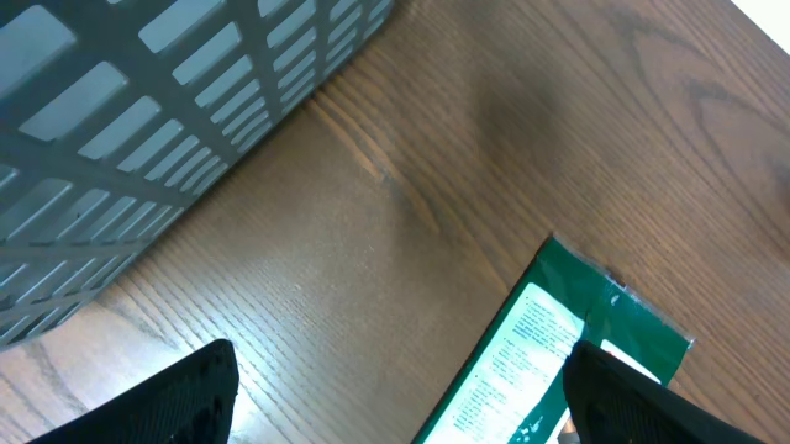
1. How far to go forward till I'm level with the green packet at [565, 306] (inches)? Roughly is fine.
7 in.
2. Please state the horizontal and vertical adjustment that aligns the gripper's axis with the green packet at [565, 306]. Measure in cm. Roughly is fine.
Right: 13 cm, down: 12 cm.
